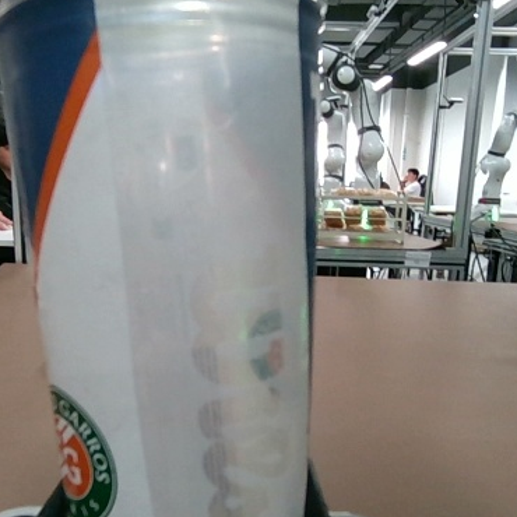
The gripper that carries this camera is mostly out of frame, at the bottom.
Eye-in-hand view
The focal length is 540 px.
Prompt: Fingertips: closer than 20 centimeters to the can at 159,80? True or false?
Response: True

